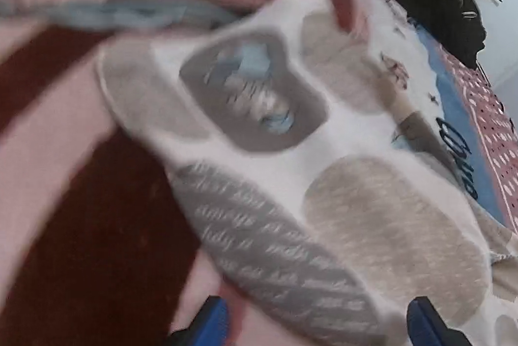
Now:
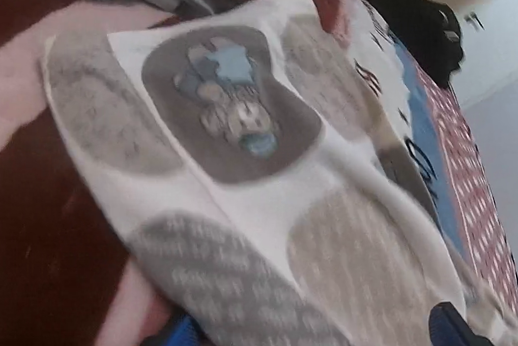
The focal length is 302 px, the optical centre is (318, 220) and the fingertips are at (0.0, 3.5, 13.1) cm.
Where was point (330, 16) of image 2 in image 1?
[348, 16]
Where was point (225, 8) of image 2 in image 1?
[246, 13]
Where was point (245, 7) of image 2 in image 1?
[264, 11]
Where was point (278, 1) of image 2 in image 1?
[292, 2]
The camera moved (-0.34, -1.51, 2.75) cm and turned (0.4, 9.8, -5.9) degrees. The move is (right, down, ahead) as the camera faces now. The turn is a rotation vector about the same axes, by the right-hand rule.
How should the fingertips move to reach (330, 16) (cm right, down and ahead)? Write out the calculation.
In image 1: (348, 16)
Lens distortion: too large to triangulate
Depth ≈ 21.9 cm
Right of the camera ≈ 1.0 cm
Down from the camera ≈ -17.7 cm
From the fingertips = (right, down, depth) − fingertips = (1.0, -17.7, 21.9) − (0.0, 3.5, 13.1) = (1.0, -21.2, 8.8) cm
Between the fingers? no
